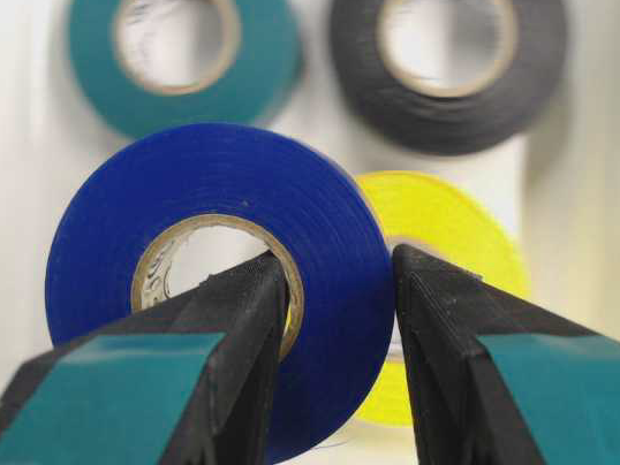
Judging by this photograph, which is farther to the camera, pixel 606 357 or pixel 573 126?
pixel 573 126

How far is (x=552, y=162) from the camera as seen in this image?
0.225m

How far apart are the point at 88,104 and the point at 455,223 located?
0.125m

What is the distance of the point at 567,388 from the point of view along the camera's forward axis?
0.246ft

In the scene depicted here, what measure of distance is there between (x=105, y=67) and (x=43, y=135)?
38 mm

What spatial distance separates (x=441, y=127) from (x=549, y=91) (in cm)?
3.2

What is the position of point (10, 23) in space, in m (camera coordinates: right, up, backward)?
(-0.099, 0.069, -0.243)

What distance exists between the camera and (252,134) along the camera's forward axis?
0.437 ft

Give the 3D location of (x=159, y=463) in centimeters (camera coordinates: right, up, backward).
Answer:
(-1.4, -2.1, -6.7)

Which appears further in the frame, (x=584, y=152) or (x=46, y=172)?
(x=46, y=172)

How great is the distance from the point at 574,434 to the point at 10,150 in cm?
22.0

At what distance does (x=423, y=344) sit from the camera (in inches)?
4.78

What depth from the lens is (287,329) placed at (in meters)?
0.139

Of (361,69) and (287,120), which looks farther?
(287,120)

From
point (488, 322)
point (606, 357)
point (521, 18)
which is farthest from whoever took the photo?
point (521, 18)

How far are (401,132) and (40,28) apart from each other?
0.126 metres

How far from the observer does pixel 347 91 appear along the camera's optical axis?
0.213m

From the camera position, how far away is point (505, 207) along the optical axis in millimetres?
227

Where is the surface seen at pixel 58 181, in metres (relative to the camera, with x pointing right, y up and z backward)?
(-0.083, 0.017, -0.243)

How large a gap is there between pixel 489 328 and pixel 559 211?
0.436 feet

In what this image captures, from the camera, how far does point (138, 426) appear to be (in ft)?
0.233

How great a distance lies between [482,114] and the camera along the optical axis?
0.209 meters

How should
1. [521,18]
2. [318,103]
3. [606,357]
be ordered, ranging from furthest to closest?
1. [318,103]
2. [521,18]
3. [606,357]
